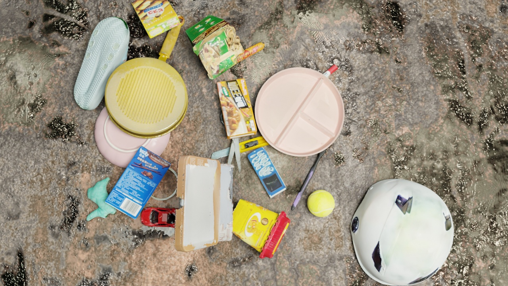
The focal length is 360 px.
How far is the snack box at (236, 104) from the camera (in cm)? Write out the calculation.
Opposite edges: (230, 80), (242, 136)
Physical size ≈ 14.6 cm
Size in the image = √((242 − 230)² + (136 − 80)²) = 57 px
Distance = focal length × physical size / size in the image = 360 × 14.6 / 57 = 92.2 cm
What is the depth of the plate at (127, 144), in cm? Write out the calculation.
Opposite edges: (94, 125), (163, 152)
Physical size ≈ 18.5 cm
Size in the image = √((163 − 94)² + (152 − 125)²) = 74 px
Distance = focal length × physical size / size in the image = 360 × 18.5 / 74 = 90.0 cm
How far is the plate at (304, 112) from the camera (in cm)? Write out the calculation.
Opposite edges: (254, 111), (344, 111)
Physical size ≈ 23.0 cm
Size in the image = 344 − 254 = 90 px
Distance = focal length × physical size / size in the image = 360 × 23.0 / 90 = 92.0 cm
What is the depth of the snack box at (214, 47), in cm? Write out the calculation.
Opposite edges: (202, 19), (230, 67)
Physical size ≈ 14.2 cm
Size in the image = √((230 − 202)² + (67 − 19)²) = 56 px
Distance = focal length × physical size / size in the image = 360 × 14.2 / 56 = 91.3 cm
